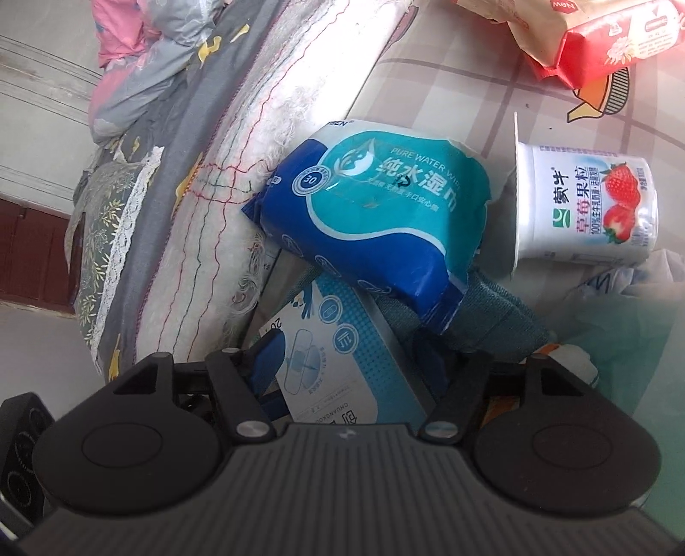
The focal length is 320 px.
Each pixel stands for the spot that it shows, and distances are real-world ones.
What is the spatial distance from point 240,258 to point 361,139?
0.111m

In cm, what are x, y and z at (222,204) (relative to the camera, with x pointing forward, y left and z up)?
(19.5, 8.2, 3.6)

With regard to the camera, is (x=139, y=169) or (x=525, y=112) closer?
(x=525, y=112)

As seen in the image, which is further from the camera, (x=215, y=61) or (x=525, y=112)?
(x=215, y=61)

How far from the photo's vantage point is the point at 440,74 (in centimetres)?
19.0

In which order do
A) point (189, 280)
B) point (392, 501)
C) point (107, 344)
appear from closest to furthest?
point (392, 501), point (189, 280), point (107, 344)

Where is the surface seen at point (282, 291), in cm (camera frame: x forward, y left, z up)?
(22.8, 4.7, -2.3)

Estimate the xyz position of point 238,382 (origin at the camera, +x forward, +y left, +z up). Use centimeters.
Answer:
(7.4, 2.8, -3.1)

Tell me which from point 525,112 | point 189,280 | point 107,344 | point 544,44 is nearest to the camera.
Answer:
point 544,44

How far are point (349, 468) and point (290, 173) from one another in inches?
6.04

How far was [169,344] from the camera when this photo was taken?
0.206 m

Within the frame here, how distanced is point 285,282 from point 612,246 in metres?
0.201

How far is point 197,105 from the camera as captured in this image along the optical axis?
0.303 metres

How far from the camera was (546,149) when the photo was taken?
105mm

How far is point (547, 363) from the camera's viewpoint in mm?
76

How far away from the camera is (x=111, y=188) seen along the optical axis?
370 millimetres

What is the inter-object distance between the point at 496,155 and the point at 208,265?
0.640 feet

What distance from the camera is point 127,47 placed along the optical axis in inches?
26.38

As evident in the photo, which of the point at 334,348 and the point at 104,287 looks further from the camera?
the point at 104,287

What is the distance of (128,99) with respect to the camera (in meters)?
0.591

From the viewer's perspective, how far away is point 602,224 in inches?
3.54

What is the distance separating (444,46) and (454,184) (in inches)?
5.49

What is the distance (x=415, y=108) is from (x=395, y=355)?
161 millimetres
